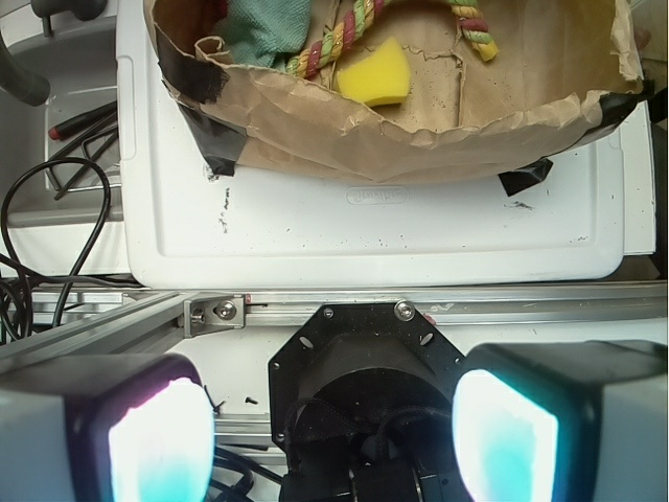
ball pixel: Not in this picture
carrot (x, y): Not in frame
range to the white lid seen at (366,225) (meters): 0.269
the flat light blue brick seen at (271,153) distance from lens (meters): Not in this picture
